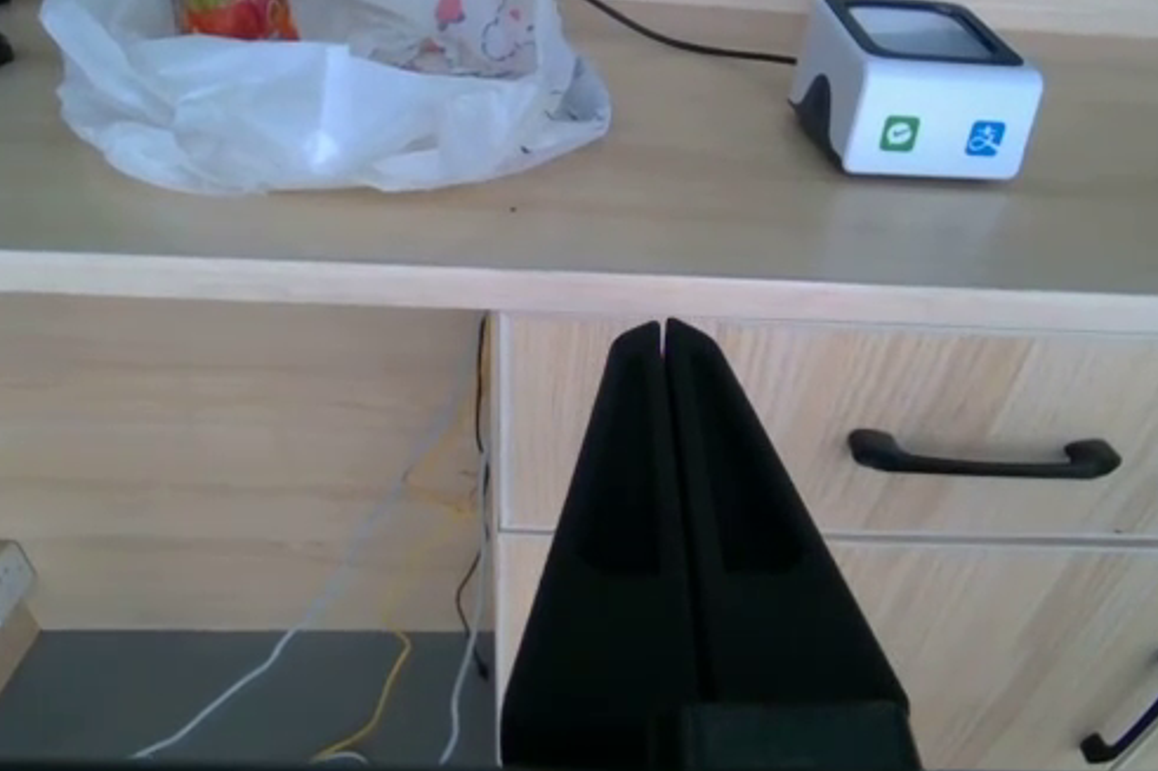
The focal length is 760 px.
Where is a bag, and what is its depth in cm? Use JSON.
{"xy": [432, 93], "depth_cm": 25.3}
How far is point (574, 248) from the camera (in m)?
0.30
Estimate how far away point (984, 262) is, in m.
0.32
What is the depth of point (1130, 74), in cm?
53.2
